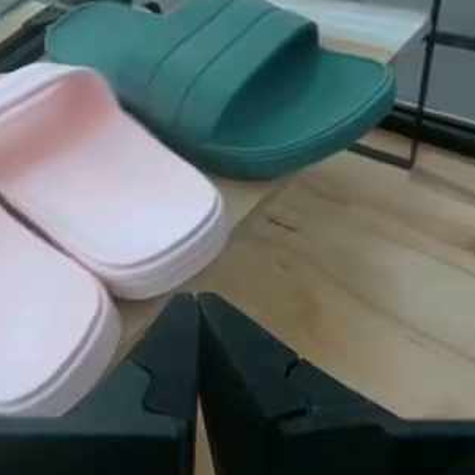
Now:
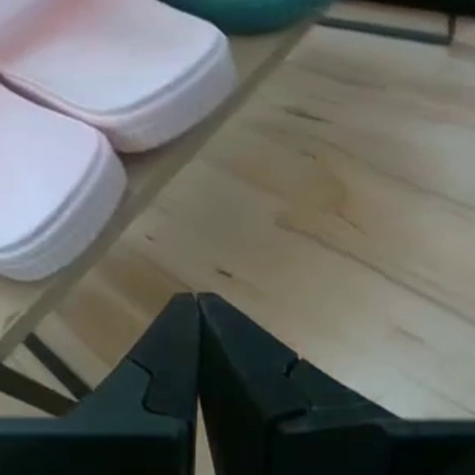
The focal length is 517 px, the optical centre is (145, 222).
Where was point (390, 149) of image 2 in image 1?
[358, 268]
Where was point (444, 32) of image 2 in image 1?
[407, 156]
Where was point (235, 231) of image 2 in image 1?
hidden
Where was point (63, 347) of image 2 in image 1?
hidden
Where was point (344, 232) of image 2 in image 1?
[314, 350]
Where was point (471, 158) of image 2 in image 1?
[430, 286]
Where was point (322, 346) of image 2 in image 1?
hidden
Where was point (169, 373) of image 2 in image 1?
on the gripper
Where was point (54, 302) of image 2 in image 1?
hidden
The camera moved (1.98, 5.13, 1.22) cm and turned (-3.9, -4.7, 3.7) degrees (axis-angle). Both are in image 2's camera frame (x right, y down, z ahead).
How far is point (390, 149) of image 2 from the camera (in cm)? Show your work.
Match in image 1: (358, 268)
Lens distortion: small
With the camera's turn undone = (358, 268) rotated by (3.9, 4.7, -3.7) degrees = (410, 218)
Parallax in y = 218 - 149 = 69 px
Pixels from centre = 218 - 222 = -4 px
Depth = (focal length * move down - pixels from centre * move ahead) / parallax = (517 * 5.13 - (-4) * 1.22) / 69 = (2652.21 - (-4.88)) / 69 = 2657.09 / 69 = 38.5 cm
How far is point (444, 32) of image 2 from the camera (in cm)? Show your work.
Match in image 1: (407, 156)
Lens distortion: small
With the camera's turn undone = (407, 156) rotated by (3.9, 4.7, -3.7) degrees = (460, 97)
Parallax in y = 97 - 32 = 65 px
Pixels from centre = 97 - 222 = -125 px
Depth = (focal length * move down - pixels from centre * move ahead) / parallax = (517 * 5.13 - (-125) * 1.22) / 65 = (2652.21 - (-152.5)) / 65 = 2804.71 / 65 = 43.1 cm
